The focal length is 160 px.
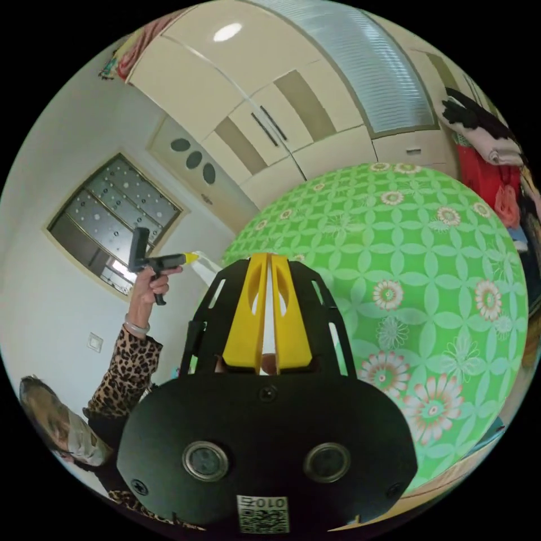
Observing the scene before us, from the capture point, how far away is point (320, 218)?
0.501 metres

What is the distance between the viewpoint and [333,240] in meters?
0.417

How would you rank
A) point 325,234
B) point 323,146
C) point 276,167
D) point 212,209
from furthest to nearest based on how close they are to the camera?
1. point 212,209
2. point 276,167
3. point 323,146
4. point 325,234

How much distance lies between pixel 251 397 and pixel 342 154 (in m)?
1.018

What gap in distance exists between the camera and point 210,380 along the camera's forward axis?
4.7 cm

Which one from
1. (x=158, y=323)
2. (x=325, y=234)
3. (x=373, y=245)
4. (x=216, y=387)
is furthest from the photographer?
(x=158, y=323)

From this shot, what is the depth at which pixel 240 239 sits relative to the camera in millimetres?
779

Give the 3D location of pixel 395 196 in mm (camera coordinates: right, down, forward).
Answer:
(368, -240, 351)

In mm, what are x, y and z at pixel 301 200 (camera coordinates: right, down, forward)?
(128, -331, 635)

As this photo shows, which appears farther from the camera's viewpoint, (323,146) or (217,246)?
(217,246)

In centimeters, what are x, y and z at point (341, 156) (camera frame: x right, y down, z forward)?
(38.3, -66.4, 67.2)

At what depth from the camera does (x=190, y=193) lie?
1.941 meters

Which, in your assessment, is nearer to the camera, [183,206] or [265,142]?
[265,142]

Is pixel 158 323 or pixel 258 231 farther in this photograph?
pixel 158 323

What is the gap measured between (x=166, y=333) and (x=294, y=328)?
7.292 feet

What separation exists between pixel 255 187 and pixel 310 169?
0.405 m

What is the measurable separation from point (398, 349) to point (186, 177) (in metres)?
2.517

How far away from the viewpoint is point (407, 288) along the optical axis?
0.241 meters

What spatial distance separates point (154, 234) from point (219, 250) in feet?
3.193

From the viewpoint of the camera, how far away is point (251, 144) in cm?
73.9

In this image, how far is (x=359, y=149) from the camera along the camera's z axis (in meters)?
0.603

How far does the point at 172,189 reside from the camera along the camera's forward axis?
1.783 metres

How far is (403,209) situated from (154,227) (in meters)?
2.376
